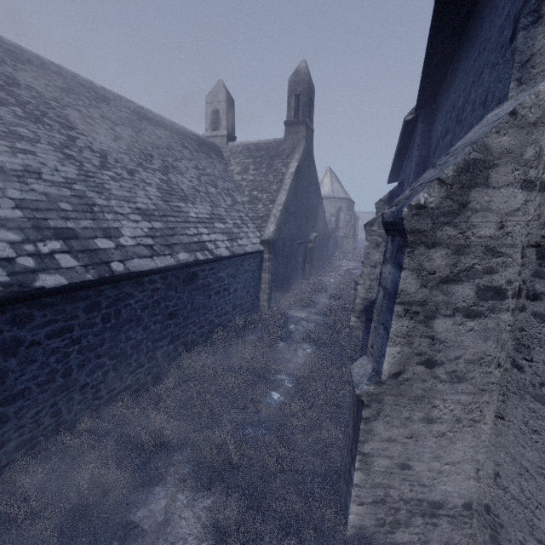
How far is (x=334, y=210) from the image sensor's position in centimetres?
3725

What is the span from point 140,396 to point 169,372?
878 mm

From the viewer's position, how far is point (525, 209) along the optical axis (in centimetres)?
245

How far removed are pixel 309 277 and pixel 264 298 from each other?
734cm

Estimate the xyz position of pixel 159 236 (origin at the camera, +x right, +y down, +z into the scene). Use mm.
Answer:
(-2793, -896, 6746)

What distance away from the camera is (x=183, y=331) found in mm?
7195

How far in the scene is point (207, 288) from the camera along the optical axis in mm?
8016

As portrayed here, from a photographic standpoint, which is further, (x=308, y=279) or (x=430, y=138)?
(x=308, y=279)

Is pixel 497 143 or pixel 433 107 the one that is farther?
pixel 433 107

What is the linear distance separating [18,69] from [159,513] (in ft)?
37.6

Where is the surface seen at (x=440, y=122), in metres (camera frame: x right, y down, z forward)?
(3.99, -3.57, 6.47)

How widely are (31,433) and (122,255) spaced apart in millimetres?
3113

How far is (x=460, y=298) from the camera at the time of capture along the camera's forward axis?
8.60 ft

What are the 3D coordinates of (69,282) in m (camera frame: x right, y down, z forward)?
(-3.15, 0.15, 4.23)

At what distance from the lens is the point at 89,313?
4777 mm

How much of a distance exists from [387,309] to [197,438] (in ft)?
13.3

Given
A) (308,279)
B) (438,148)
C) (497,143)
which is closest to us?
(497,143)

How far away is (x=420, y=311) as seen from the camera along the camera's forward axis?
8.75ft

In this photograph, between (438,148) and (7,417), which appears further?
(438,148)

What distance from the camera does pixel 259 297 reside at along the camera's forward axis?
11.6m

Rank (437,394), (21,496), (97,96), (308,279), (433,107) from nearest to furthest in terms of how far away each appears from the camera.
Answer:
(437,394) < (21,496) < (433,107) < (97,96) < (308,279)

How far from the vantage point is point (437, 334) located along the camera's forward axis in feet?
8.85

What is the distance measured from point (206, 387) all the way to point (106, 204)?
4.66m
